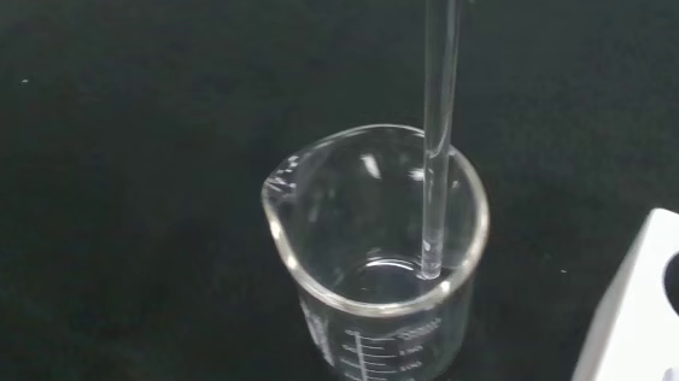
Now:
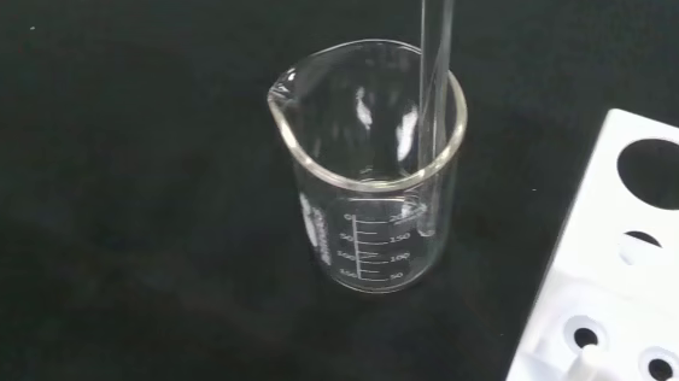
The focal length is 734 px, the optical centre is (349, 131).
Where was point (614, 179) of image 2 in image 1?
[659, 298]
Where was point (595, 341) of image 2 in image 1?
out of view
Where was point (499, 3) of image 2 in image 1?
[523, 51]
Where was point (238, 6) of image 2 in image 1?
[240, 54]
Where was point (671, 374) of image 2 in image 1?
out of view
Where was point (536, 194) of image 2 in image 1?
[564, 277]
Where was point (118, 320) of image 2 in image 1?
out of view
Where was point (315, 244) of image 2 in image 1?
[317, 342]
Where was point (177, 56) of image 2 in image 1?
[174, 111]
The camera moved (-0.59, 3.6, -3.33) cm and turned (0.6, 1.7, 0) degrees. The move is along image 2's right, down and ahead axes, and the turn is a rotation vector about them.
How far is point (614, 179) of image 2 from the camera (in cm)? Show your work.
Same point in image 1: (659, 298)
Lens distortion: small
Without the rotation = (659, 298) rotated by (-0.6, -1.7, 0) degrees = (634, 304)
Disparity in y = 304 - 179 = 125 px
Pixels from centre = 304 - 131 = 173 px
Depth = (focal length · move down - pixels from centre · move ahead) / disparity = (734 · 3.6 - 173 · (-3.33)) / 125 = (2642.4 - (-576.09)) / 125 = 3218.49 / 125 = 25.7 cm
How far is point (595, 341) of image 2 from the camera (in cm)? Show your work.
Same point in image 1: out of view, so can't triangulate
Estimated depth ≈ 31.0 cm
